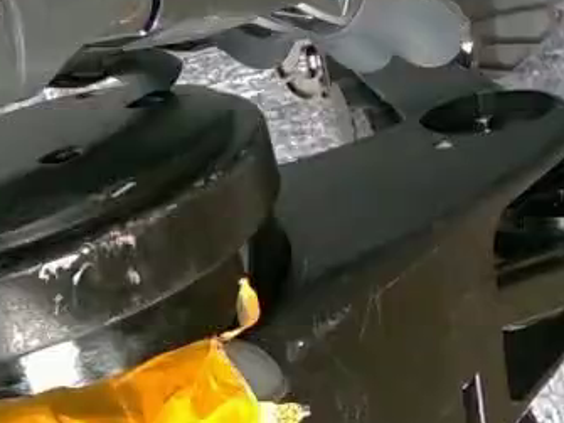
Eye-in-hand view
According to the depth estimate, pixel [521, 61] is 13.9 inches from the camera.
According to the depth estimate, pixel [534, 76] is 14.1 inches from the camera.
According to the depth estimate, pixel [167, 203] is 4.4 inches from the camera.
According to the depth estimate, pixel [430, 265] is 5.9 inches from the camera.
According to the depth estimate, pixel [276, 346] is 4.9 inches from the camera.
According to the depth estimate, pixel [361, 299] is 5.4 inches from the camera.
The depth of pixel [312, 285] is 5.3 inches.
